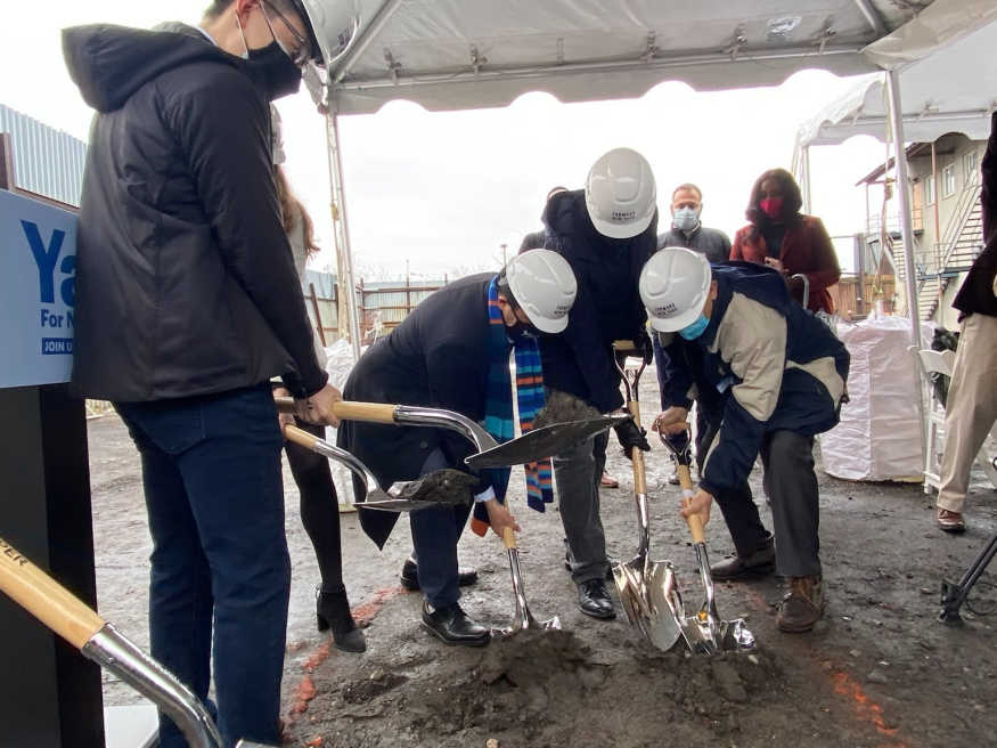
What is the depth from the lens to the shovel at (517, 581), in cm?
236.5
